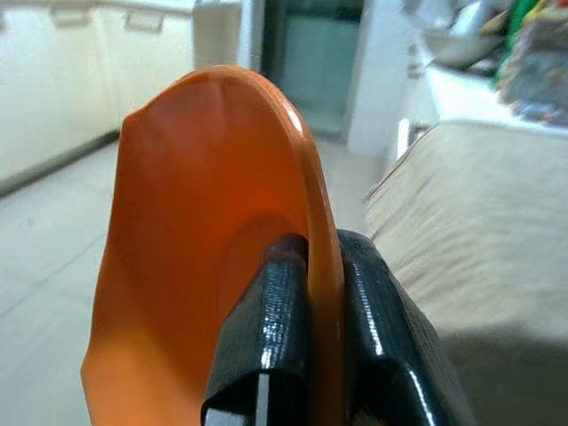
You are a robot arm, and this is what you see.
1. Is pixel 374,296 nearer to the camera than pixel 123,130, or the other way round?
pixel 374,296
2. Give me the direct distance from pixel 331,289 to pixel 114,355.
16 cm
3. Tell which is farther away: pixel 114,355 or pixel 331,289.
pixel 114,355
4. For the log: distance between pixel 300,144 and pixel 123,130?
13 cm
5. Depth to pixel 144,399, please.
17 cm
